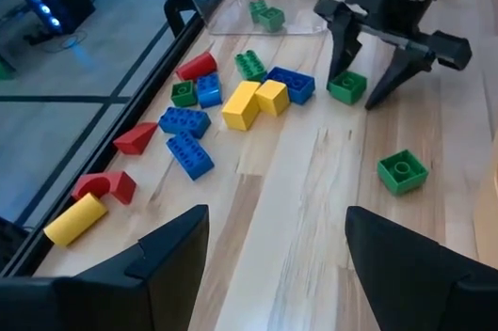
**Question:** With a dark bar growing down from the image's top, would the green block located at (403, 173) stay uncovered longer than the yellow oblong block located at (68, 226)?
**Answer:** No

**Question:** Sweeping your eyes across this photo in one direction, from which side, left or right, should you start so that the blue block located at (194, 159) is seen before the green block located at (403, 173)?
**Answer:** Left

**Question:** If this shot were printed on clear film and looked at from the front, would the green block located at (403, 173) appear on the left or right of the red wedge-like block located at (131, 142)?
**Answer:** Right

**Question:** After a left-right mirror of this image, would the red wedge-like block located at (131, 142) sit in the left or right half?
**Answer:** Right

